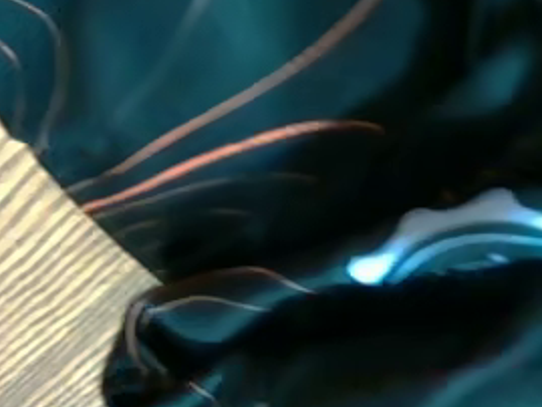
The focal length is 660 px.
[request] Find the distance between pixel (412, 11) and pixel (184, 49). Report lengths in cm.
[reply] 5.0 centimeters
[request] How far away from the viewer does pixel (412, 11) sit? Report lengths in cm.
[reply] 13.8 centimeters
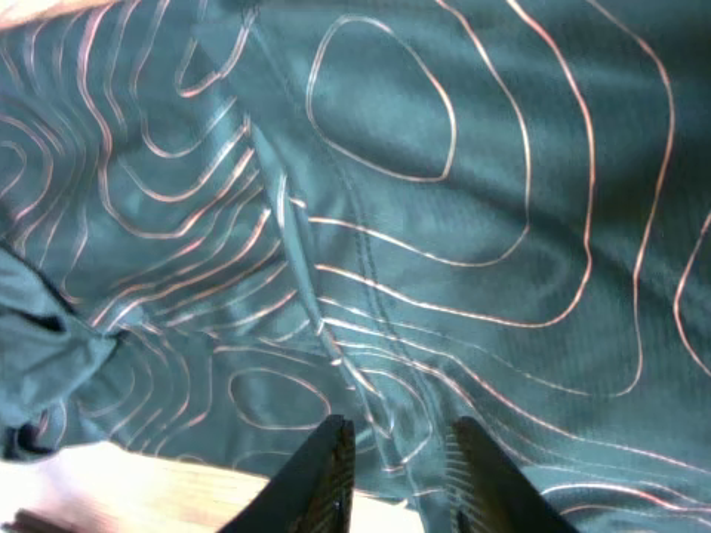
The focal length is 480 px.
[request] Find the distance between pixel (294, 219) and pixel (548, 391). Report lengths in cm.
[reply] 9.9 centimeters
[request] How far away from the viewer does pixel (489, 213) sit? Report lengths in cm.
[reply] 13.1 centimeters
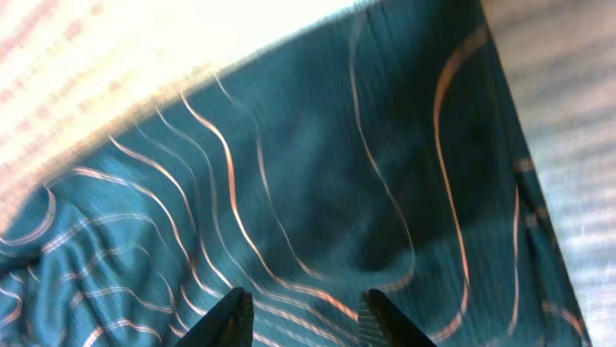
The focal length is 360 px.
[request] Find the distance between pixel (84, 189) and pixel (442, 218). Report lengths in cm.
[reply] 12.9 centimeters
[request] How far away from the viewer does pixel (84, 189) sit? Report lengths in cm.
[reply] 13.6 centimeters
